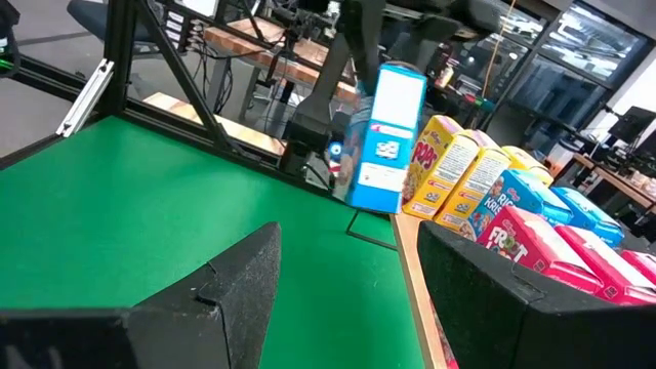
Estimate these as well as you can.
### Depth of the blue cereal box at (518, 190) from the viewer in cm? Leave out the unit.
34.6

### Would a move to the left bring the gripper in line with the blue cereal box at (518, 190)?
no

### side-to-side offset of the red box at (518, 236) from fingertips
(Unit: cm) Leave out the unit. Use signs: + is left.
-13.2

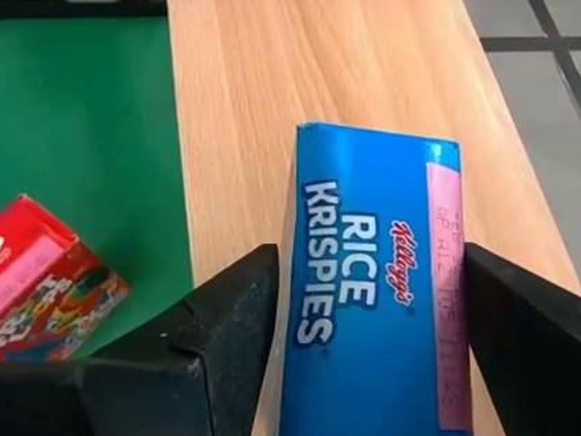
### Depth of the red box at (13, 299) from the viewer in cm? Leave out the unit.
21.1

### Would a move to the left bring the gripper in line with the red box at (13, 299)?
yes

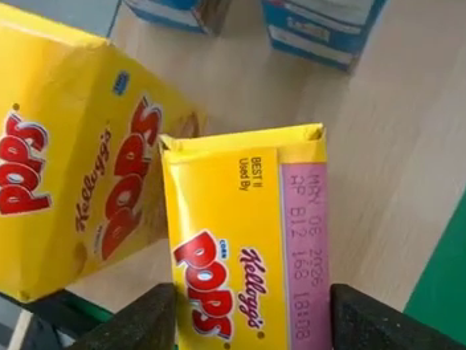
### Depth of the yellow cereal box at (44, 208) from the viewer in cm? Leave out the unit.
11.1

### Would a move to the left bring the gripper in line with the blue cereal box at (321, 16)?
no

